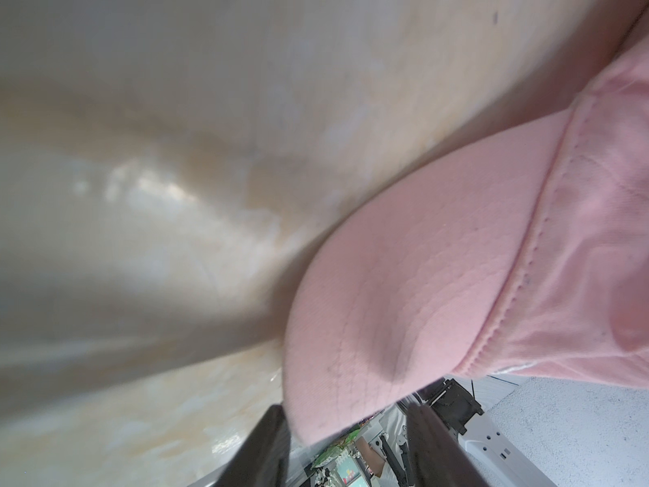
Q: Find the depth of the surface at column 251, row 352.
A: Roughly 4.0 inches from the viewpoint.
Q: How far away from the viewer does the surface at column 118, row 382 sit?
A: Roughly 2.7 inches.
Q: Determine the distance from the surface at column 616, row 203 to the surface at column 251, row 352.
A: About 4.8 inches, straight-line.
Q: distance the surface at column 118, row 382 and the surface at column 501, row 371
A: Close to 4.5 inches.
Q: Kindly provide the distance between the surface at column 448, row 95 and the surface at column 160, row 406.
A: Around 4.6 inches.
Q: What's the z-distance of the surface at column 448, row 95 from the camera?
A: Somewhere near 2.6 inches.
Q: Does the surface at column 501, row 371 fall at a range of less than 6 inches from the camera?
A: Yes.
